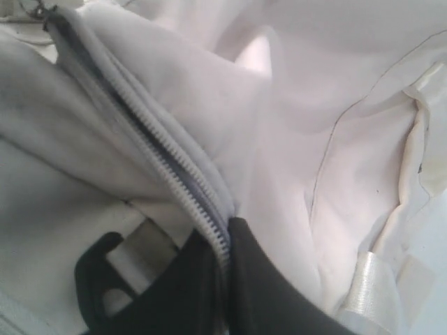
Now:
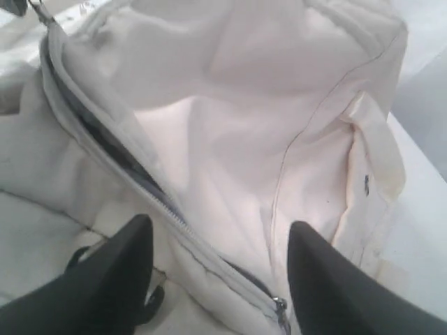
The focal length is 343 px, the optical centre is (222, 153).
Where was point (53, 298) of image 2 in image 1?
on the gripper
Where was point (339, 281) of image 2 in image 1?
on the gripper
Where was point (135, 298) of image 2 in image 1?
on the gripper
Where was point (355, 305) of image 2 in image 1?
on the gripper
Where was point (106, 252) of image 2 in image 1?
on the gripper
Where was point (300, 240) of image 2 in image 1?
on the gripper
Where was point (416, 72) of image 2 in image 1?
out of view
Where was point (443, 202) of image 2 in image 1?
out of view
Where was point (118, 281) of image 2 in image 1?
on the gripper
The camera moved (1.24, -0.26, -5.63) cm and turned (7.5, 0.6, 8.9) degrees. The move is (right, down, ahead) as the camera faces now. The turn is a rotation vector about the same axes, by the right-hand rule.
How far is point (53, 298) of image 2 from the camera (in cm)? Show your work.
Same point in image 1: it moves with the camera, so can't triangulate
Estimated depth ≈ 6.8 cm
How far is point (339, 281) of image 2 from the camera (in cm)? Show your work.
Same point in image 1: it moves with the camera, so can't triangulate
Estimated depth ≈ 8.1 cm
